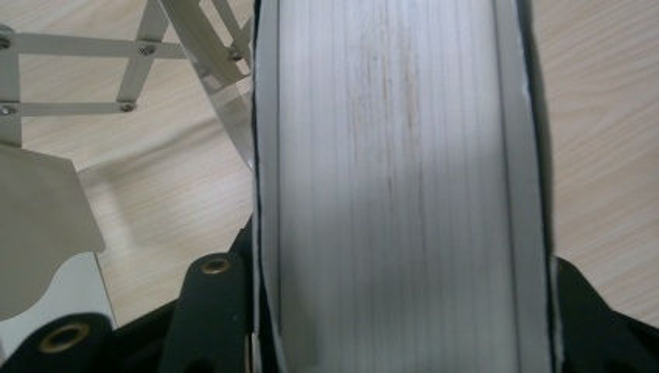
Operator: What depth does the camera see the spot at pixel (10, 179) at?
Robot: 19.4 cm
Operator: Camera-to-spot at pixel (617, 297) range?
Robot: 28.3 cm
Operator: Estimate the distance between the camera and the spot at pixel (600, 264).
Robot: 28.5 cm
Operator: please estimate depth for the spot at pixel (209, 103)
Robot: 28.1 cm
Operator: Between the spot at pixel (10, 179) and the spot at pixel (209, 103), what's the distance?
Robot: 13.8 cm
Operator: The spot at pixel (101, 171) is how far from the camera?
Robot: 27.4 cm
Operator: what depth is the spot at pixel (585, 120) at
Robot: 29.3 cm
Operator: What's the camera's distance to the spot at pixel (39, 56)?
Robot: 28.0 cm
